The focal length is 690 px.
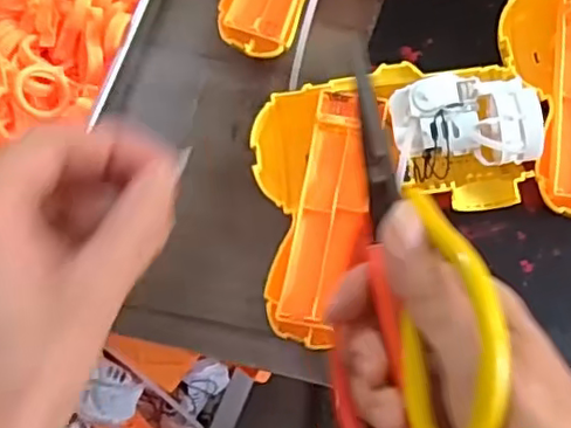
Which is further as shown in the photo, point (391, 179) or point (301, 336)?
point (301, 336)

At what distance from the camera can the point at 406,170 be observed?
0.319m

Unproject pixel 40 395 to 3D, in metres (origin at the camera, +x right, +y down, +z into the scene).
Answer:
(-0.069, 0.052, 0.215)

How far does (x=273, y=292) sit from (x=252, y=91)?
4.62 inches

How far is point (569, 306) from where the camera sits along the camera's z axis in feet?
1.051

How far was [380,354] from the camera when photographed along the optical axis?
24.9cm

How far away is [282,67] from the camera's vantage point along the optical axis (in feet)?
1.237

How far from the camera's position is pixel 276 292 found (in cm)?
32.5

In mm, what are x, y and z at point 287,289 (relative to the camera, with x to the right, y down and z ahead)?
(2, 35, 327)

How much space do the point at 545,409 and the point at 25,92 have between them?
262 millimetres

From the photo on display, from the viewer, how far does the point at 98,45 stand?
33.5cm

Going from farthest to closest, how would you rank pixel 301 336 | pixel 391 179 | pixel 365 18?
pixel 365 18 > pixel 301 336 > pixel 391 179

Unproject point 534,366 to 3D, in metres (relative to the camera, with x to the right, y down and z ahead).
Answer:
(0.079, 0.049, 0.214)

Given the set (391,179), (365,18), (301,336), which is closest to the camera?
(391,179)

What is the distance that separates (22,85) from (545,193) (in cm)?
24.8

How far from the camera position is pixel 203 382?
532 mm

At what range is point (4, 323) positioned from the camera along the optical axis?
0.214 m

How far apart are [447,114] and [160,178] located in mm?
138

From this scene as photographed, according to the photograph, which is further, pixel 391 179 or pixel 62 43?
pixel 62 43

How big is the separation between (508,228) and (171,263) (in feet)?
0.554

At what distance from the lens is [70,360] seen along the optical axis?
22.3 cm

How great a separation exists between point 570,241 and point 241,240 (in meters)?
0.167
